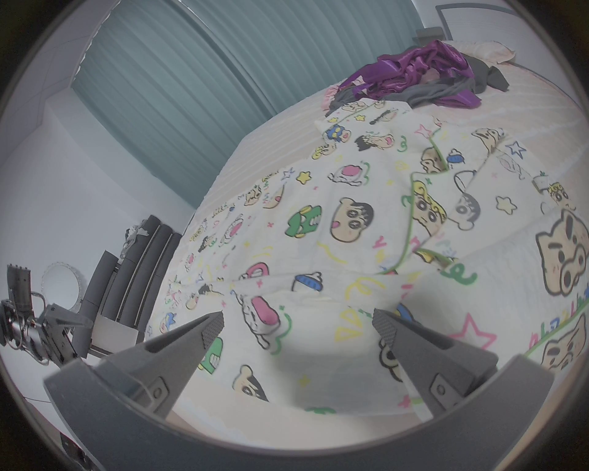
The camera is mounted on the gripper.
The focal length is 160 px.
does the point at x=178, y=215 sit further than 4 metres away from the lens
nope

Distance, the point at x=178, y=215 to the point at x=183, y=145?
Just about 0.879 metres.

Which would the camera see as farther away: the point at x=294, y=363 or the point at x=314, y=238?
It's the point at x=314, y=238.

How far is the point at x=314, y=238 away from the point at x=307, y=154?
Just about 0.214 metres.

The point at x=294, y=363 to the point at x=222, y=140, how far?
My estimate is 1.847 metres.

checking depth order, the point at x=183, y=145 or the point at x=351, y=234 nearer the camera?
The point at x=351, y=234 is closest.

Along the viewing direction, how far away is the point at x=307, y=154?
That's 0.292 metres.

